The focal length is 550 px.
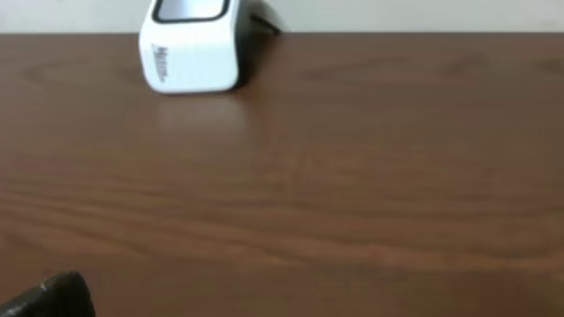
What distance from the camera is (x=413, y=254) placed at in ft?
1.07

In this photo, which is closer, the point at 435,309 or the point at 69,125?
the point at 435,309

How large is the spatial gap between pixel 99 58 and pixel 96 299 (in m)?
0.36

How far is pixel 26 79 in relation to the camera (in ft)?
2.01

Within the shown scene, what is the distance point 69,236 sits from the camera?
0.39 meters

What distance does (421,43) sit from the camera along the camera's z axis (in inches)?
22.15

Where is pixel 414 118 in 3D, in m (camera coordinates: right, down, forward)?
(0.110, -0.033, 0.446)

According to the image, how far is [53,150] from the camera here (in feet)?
1.58

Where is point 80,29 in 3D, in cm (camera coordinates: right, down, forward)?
(-24.1, -15.8, 70.3)

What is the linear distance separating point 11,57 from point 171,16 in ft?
0.81

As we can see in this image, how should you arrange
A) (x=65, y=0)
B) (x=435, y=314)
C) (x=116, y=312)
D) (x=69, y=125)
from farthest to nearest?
(x=65, y=0) → (x=69, y=125) → (x=116, y=312) → (x=435, y=314)

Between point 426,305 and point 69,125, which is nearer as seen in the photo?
point 426,305

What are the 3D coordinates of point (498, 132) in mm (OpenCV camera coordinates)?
(169, -20, 413)

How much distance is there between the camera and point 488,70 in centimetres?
49.4

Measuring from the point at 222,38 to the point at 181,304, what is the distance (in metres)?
0.25

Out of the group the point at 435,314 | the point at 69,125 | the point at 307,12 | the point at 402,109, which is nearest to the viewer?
the point at 435,314

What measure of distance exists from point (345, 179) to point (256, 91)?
166 mm

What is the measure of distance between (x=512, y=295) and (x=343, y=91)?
26.0 cm

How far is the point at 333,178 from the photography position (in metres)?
0.40

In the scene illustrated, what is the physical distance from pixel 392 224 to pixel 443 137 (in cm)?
10.4

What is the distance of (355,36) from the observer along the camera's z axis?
59.6 cm

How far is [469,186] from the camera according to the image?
1.200ft

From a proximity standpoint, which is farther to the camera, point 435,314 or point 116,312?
point 116,312
